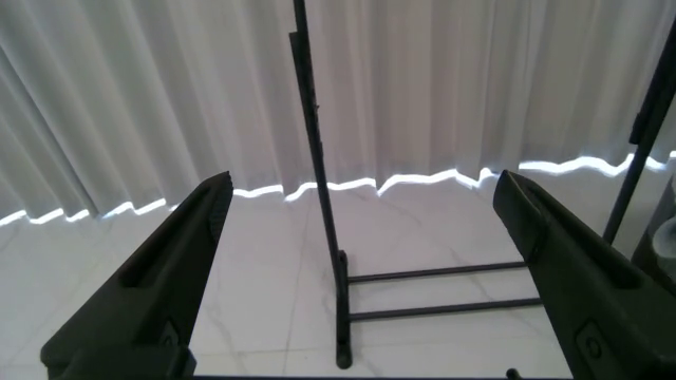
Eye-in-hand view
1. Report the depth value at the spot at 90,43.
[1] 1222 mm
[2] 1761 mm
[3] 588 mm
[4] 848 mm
1
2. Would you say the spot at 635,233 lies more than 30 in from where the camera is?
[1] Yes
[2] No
1
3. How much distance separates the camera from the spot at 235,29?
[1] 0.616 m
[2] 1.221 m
2
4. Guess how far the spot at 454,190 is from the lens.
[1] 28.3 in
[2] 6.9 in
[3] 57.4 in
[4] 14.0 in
3
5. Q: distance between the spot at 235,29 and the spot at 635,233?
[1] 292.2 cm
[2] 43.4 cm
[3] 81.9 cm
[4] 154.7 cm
4
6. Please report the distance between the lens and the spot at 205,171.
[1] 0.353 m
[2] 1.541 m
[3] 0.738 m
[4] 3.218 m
2
